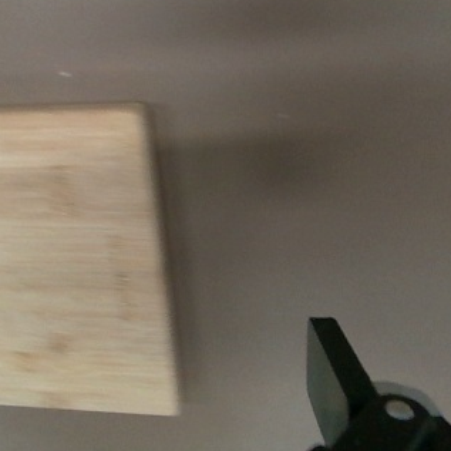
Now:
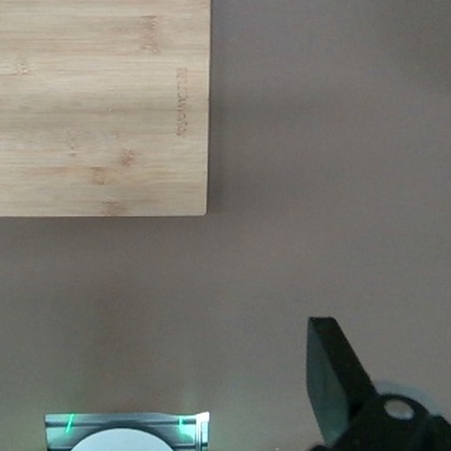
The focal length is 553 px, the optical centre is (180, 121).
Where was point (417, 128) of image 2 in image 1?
out of view
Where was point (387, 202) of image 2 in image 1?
out of view
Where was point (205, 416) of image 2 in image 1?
out of view
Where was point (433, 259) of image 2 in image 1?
out of view
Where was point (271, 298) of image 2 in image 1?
out of view
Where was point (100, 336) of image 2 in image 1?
out of view
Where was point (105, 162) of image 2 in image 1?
[33, 348]
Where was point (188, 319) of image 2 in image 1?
out of view
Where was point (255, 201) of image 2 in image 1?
[250, 396]
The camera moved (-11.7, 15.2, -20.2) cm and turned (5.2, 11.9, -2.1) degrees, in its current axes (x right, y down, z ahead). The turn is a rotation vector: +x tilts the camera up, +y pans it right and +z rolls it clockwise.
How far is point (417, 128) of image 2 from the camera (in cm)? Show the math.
Match in image 1: out of view, so can't triangulate
Estimated depth ≈ 56.9 cm
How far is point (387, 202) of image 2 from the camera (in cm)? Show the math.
Match in image 1: out of view, so can't triangulate
Estimated depth ≈ 58.9 cm
